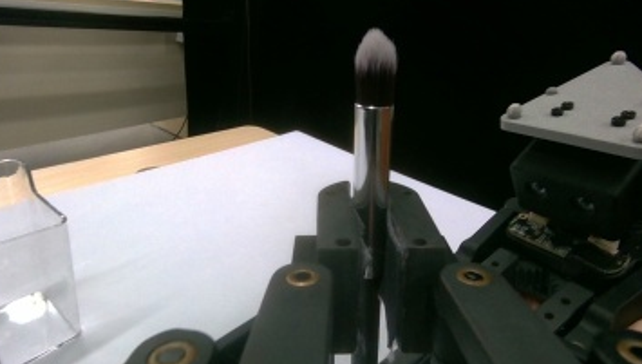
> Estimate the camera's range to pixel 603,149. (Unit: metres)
Approximately 0.13m.
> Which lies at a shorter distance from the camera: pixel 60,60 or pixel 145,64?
Pixel 60,60, by the look of it.
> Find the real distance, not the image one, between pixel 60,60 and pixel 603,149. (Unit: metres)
Somewhere around 1.61m.
